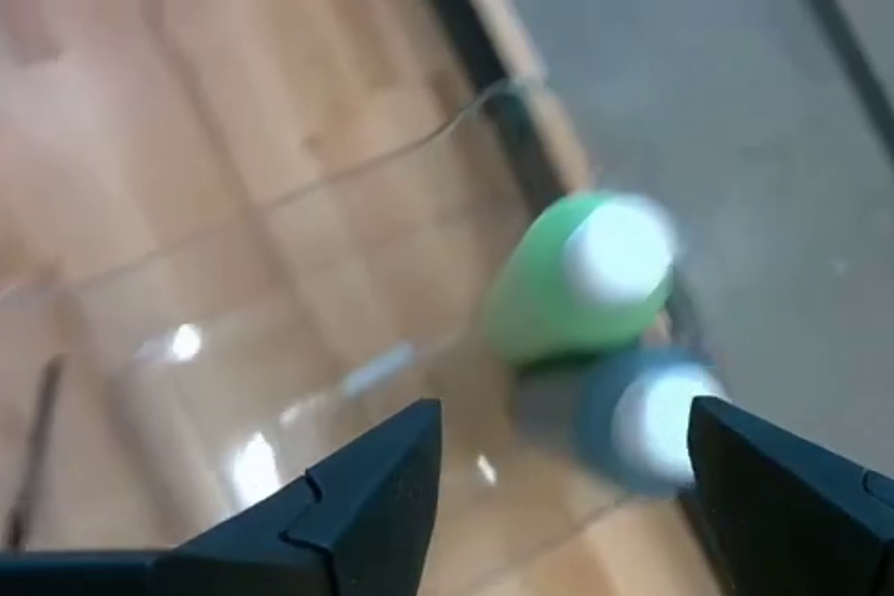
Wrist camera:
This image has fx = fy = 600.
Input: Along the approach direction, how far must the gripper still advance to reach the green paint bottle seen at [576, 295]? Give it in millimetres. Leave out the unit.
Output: 74
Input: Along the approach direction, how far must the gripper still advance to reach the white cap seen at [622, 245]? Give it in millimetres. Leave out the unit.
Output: 64
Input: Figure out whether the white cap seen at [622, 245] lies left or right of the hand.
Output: right
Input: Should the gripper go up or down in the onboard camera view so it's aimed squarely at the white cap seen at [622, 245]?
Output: up
